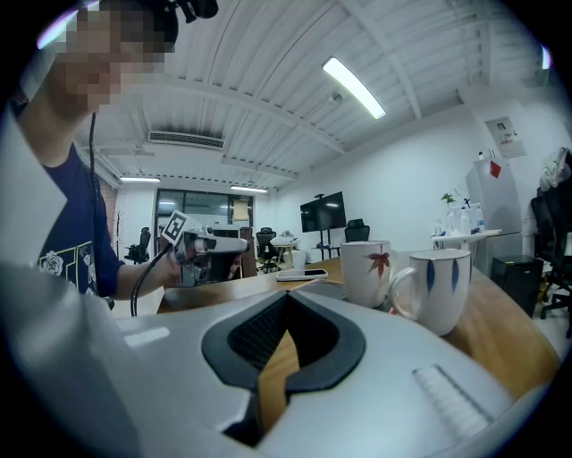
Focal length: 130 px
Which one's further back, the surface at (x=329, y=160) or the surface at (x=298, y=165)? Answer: surface at (x=298, y=165)
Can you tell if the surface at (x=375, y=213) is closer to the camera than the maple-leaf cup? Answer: Nope.
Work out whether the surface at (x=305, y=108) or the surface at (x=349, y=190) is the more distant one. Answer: surface at (x=349, y=190)
